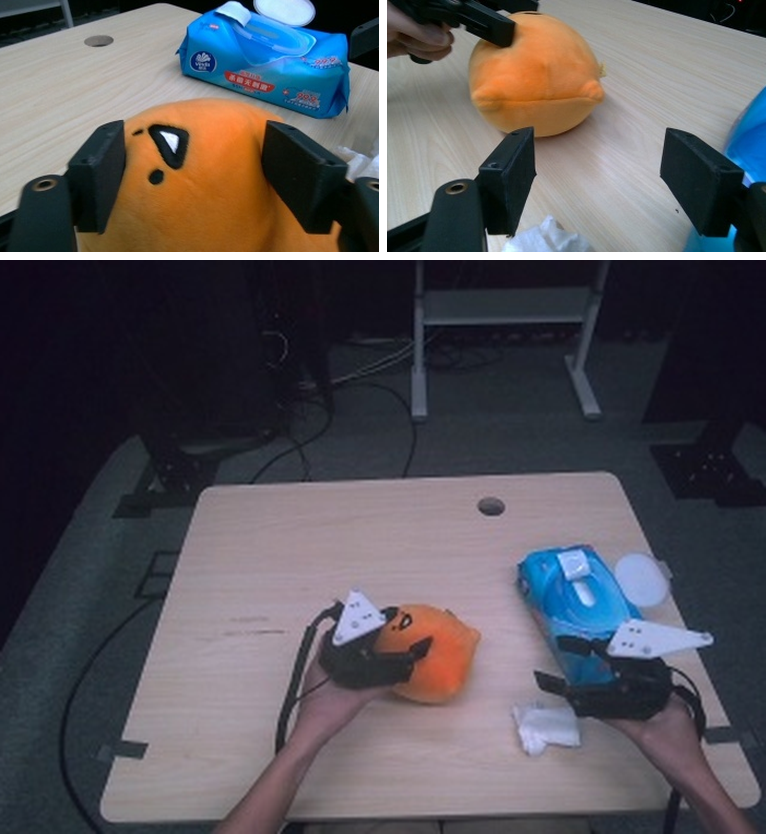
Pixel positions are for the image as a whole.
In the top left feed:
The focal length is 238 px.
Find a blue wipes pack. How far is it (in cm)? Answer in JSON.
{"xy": [271, 61], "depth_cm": 26.6}
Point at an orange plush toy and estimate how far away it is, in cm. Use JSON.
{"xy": [215, 170], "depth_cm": 8.4}
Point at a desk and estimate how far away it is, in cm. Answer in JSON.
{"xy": [24, 99], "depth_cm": 28.5}
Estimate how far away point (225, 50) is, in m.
0.283
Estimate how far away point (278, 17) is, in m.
0.339
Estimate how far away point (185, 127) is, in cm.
9.2
